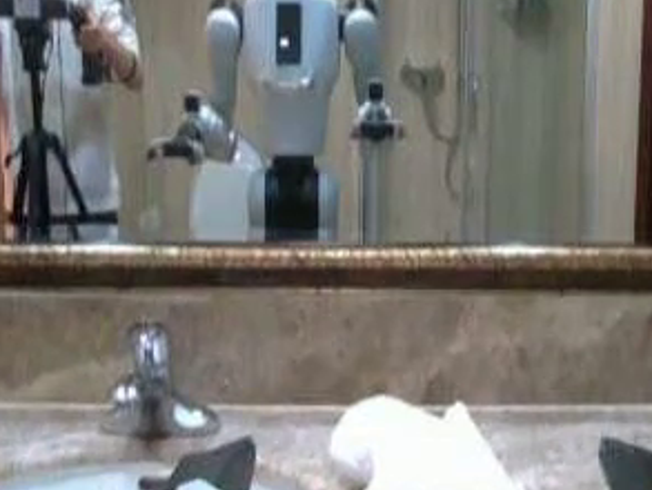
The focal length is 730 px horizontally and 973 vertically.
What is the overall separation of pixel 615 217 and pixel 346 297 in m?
1.570

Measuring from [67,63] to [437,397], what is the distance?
150.5 cm

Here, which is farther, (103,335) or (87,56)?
(87,56)

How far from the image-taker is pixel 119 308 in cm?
101.8

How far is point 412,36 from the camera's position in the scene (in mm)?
3288

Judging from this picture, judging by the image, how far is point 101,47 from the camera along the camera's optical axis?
2.046 m

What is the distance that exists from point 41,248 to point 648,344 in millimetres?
832

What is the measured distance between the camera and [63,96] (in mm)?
2097

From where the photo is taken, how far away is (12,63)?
2068 millimetres

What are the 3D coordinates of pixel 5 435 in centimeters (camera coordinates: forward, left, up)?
(97.9, 40.7, -18.1)

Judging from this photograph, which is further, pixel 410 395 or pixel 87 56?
pixel 87 56

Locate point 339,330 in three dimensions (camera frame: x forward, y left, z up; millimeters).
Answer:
(994, -24, -85)

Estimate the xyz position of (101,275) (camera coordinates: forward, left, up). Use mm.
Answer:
(1013, 298, -28)

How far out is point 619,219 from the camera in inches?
87.37

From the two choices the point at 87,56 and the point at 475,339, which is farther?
the point at 87,56

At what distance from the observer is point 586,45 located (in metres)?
2.518

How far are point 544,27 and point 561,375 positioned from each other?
2.367 meters

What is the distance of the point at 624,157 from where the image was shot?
2.228 meters

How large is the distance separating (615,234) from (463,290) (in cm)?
149.5

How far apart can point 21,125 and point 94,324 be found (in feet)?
4.095

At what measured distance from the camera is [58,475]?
0.921 meters
